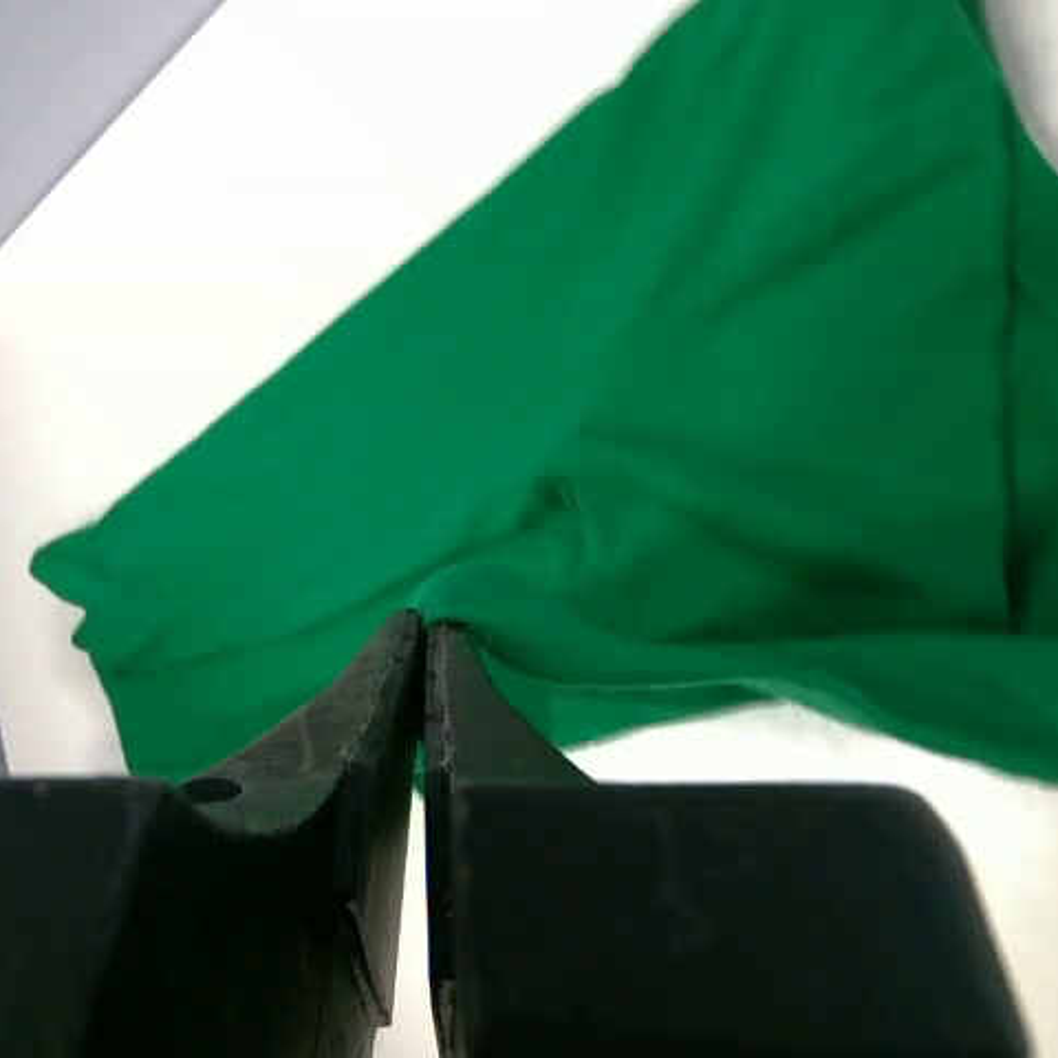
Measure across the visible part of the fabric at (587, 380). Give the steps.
True size ≈ 24.7 cm
Opposite edges: (587, 106), (587, 741)
Size in the image = 741 − 106 = 635 px
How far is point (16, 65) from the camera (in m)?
0.441
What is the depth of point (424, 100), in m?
0.381
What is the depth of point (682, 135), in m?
0.306
